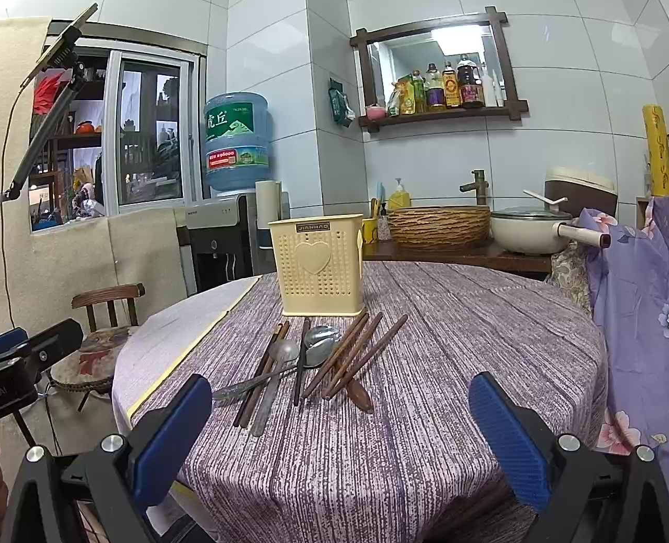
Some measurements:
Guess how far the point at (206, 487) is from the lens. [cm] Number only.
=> 18.3
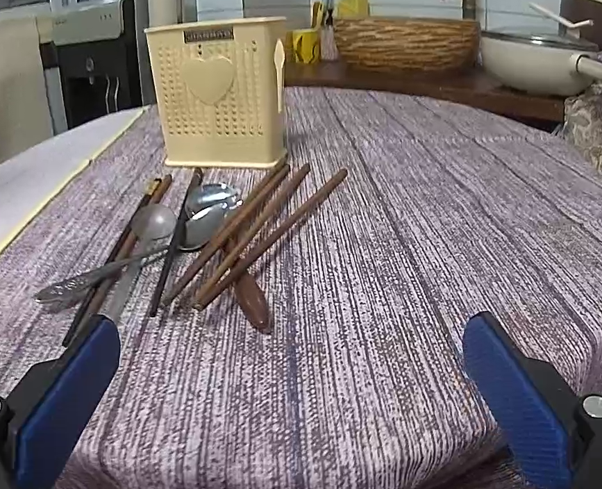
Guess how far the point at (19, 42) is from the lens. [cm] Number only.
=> 88.3
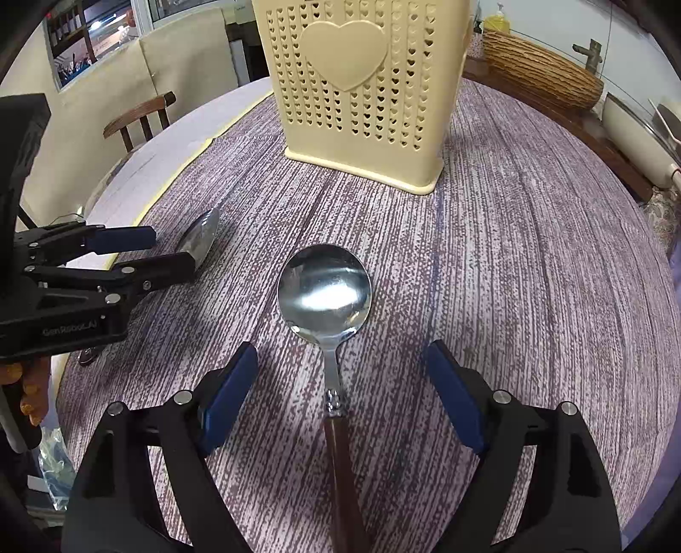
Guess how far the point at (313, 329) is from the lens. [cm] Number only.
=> 11.5
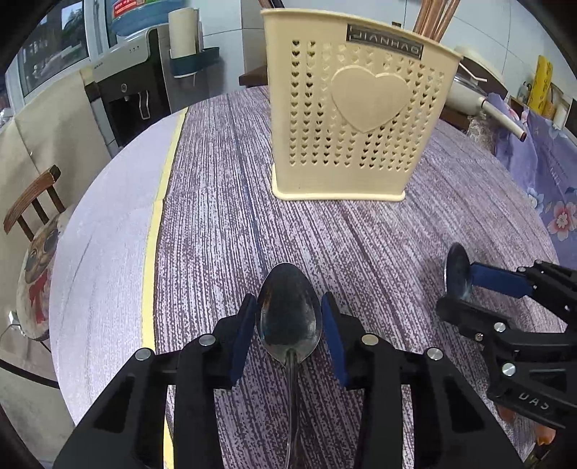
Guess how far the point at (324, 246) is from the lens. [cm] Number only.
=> 16.5
